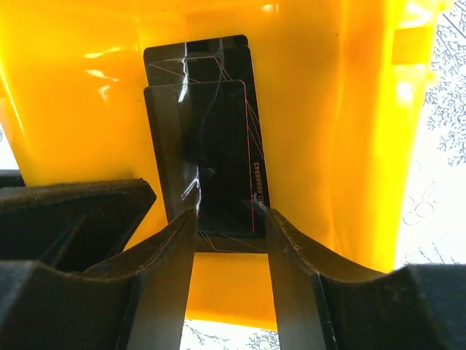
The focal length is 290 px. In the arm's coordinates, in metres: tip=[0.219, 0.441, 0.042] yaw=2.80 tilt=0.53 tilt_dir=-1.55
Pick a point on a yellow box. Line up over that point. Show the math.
Yellow box: pixel (87, 109)
Spot straight below the gripper: (235, 205)
Error right in the picture ≈ -0.055 m
Error up in the picture ≈ 0.056 m
Picture right, in the arm's axes = (cos(yaw), sin(yaw)) = (cos(2.80), sin(2.80)) = (-0.942, 0.335)
Picture up, in the arm's axes = (-sin(yaw), cos(yaw)) = (-0.335, -0.942)
Move = error right × picture right + error up × picture up = -0.055 × (-0.942, 0.335) + 0.056 × (-0.335, -0.942) = (0.033, -0.071) m
New position = tip + move = (0.219, 0.441) + (0.033, -0.071) = (0.252, 0.370) m
Distance to move = √(0.033² + (-0.071)²) = 0.078 m
Lined up before moving (within 0.02 m)? 0.078 ≥ 0.02, so no
